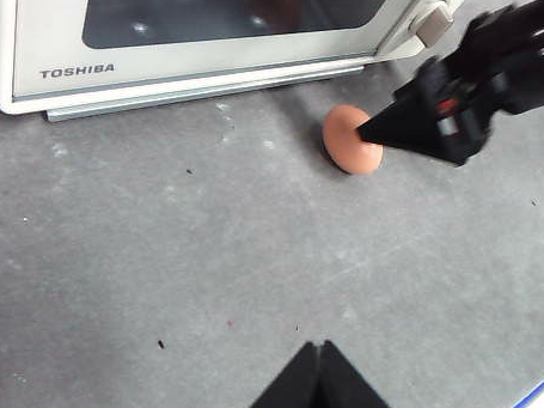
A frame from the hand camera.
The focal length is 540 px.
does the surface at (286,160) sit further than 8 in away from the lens Yes.
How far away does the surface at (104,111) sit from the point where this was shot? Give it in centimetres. 36.9
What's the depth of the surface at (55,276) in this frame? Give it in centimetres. 31.3
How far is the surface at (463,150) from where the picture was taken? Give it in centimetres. 38.2
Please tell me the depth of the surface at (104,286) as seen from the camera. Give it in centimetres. 32.1
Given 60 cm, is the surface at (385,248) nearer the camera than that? Yes.
